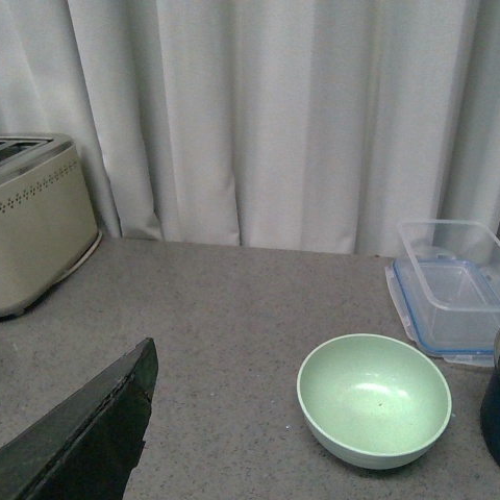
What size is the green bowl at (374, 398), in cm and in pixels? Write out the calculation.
Real span ~ 13.5 cm
Opposite edges: (320, 346), (425, 451)
Span in the image = sqrt((425 - 320)**2 + (451 - 346)**2) = 148 px
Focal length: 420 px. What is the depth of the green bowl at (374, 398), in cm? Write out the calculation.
Depth = focal length * real span / span in the image = 420 * 13.5 / 148 = 38.3 cm
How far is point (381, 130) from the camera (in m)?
0.593
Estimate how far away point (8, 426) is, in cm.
40.5
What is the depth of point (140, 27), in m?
0.570
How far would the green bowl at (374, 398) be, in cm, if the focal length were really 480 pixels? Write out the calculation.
Depth = focal length * real span / span in the image = 480 * 13.5 / 148 = 43.8 cm
